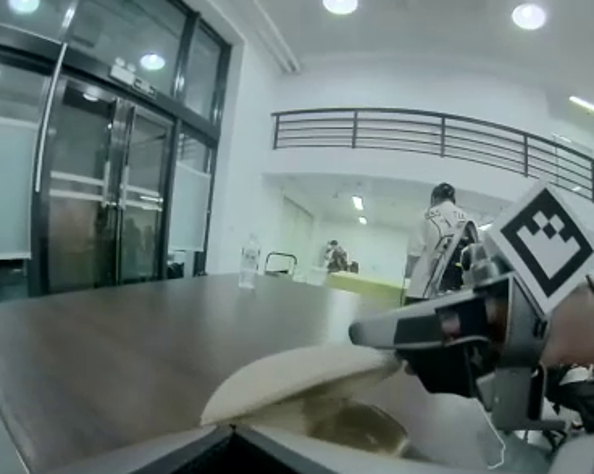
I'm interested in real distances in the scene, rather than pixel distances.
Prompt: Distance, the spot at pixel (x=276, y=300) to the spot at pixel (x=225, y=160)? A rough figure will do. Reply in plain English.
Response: Just about 3.4 metres.

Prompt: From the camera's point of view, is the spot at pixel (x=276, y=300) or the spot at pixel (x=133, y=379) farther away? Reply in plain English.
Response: The spot at pixel (x=276, y=300) is deeper.

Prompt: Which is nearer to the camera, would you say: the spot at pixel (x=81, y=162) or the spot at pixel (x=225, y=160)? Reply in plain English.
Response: That would be the spot at pixel (x=81, y=162).

